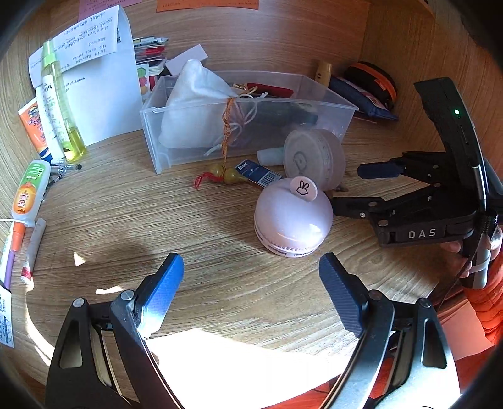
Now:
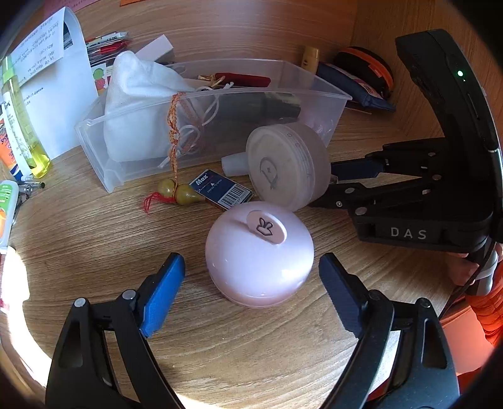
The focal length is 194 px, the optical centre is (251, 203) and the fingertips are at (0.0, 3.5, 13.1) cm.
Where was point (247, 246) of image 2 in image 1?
[292, 202]
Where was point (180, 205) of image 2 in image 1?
[226, 184]
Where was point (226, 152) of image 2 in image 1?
[259, 147]
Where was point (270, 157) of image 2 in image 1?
[303, 152]
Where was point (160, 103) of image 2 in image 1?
[217, 103]
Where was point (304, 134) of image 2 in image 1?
[330, 139]
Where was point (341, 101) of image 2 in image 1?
[351, 111]
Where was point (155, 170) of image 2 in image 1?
[200, 158]
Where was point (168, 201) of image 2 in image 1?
[217, 180]
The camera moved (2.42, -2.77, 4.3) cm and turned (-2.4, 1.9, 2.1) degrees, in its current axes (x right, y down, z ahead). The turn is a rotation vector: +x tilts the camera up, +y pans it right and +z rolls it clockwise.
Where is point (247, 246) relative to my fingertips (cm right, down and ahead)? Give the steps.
In image 1: (292, 202)
Lens distortion: small
Corrected for the turn = (292, 202) rotated by (2.4, -1.9, -2.1) degrees = (285, 193)
Disparity in y = 193 - 246 = -53 px
Pixels from centre = 193 - 203 = -10 px
Depth = (focal length * move down - pixels from centre * move ahead) / disparity = (194 * (-2.77) - (-10) * 4.3) / (-53) = (-537.38 - (-43)) / (-53) = -494.38 / (-53) = 9.3 cm
Right of the camera = (x - centre x) * depth / focal length = (247 - 251) * 9.3 / 194 = -0.2 cm
Down from the camera = (y - centre y) * depth / focal length = (246 - 203) * 9.3 / 194 = 2.1 cm
Offset = (right, down, depth) - fingertips = (-0.2, 2.1, 9.3) - (0.0, 3.5, 13.1) = (-0.2, -1.4, -3.8) cm
If I closed now, would that point be between the fingertips? no
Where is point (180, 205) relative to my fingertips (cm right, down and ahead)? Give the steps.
In image 1: (226, 184)
Lens distortion: too large to triangulate
Estimated depth ~ 15.1 cm
Right of the camera ~ -5.8 cm
Down from the camera ~ 0.1 cm
Offset = (right, down, depth) - fingertips = (-5.8, 0.1, 15.1) - (0.0, 3.5, 13.1) = (-5.8, -3.4, 2.0) cm
If I closed now, would that point be between the fingertips? no
